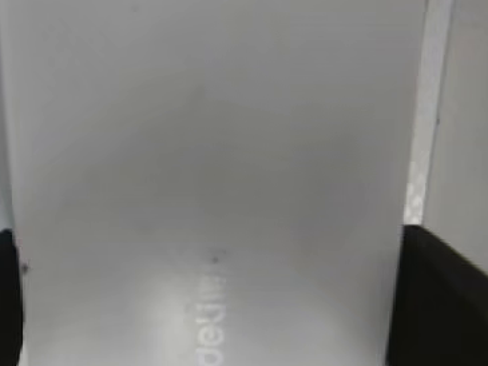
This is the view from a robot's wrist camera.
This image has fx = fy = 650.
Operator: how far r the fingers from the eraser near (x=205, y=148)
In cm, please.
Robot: 3.0 centimetres
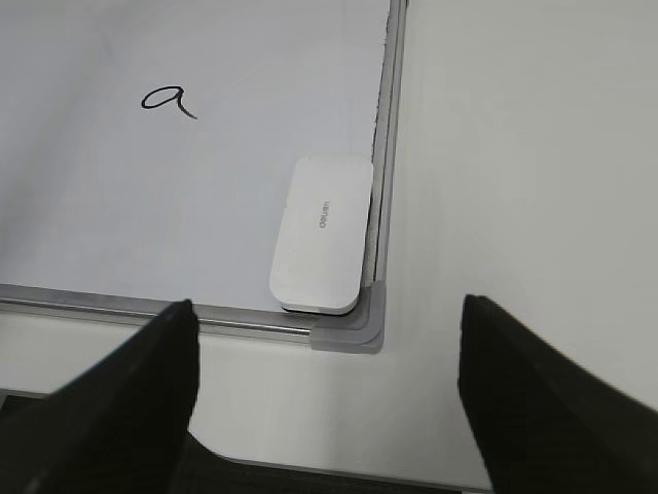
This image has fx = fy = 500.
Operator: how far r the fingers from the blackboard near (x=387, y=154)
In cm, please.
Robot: 33.3 centimetres
